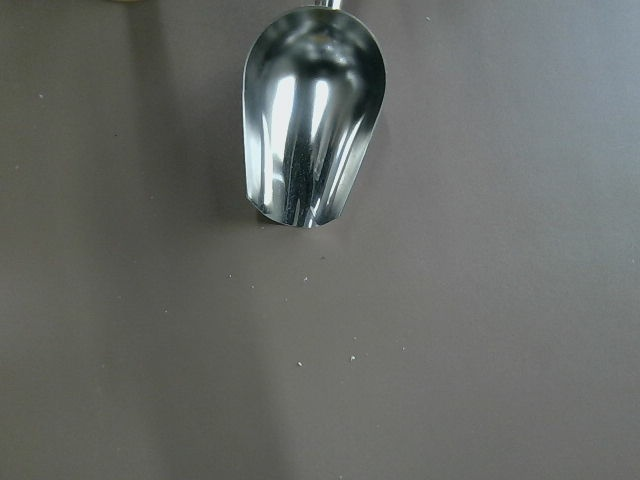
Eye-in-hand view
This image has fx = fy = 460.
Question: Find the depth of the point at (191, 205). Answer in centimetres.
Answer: 34.7 cm

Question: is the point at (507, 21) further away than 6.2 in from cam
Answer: Yes

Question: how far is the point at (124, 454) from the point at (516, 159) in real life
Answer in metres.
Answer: 0.364 m

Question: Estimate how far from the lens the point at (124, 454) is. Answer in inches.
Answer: 13.3 in

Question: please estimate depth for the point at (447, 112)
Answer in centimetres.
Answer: 34.9 cm

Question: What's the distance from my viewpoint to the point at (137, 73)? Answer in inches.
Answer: 13.8 in

